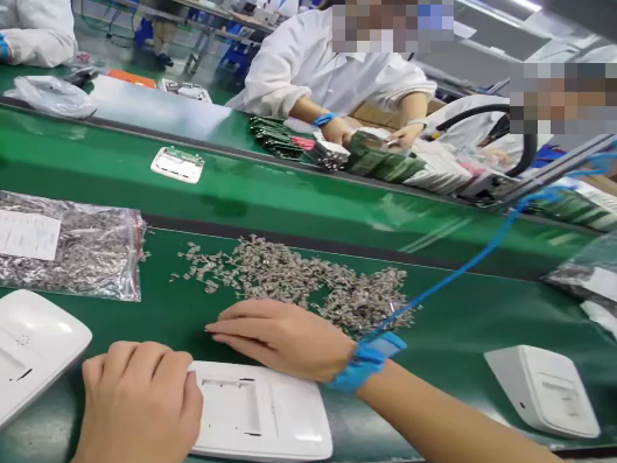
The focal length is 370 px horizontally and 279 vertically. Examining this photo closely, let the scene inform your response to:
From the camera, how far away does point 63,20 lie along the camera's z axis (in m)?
0.764

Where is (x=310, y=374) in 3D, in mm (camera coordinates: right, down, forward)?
(1, 164, 335)

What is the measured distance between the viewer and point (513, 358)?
25.30 inches

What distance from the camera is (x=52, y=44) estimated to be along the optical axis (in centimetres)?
72.3

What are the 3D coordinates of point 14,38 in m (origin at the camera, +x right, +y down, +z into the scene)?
(-0.585, -0.547, 0.631)

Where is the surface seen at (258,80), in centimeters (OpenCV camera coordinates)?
(-13.9, -54.1, 106.2)

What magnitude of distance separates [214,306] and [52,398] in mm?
218

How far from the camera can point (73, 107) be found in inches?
22.71

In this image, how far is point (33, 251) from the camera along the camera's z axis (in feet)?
0.982

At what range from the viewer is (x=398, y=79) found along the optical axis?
4.308 ft

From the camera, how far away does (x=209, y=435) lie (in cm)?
28.8

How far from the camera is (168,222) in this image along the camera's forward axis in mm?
525

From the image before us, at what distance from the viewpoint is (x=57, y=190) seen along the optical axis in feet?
3.500

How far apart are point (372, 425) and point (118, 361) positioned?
287 mm
